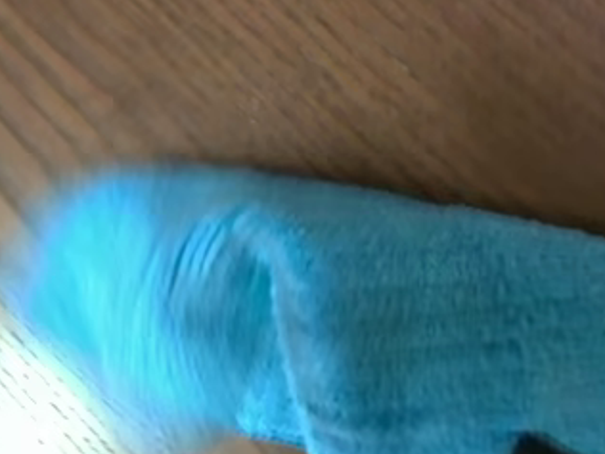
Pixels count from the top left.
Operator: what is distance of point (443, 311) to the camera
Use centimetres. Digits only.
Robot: 17.8
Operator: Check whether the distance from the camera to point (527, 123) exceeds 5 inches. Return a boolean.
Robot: true
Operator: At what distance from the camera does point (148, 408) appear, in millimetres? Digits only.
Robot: 195
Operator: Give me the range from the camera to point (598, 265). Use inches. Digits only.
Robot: 7.2
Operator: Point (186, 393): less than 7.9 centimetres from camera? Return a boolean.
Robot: false
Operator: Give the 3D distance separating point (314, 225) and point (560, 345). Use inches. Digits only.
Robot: 3.0
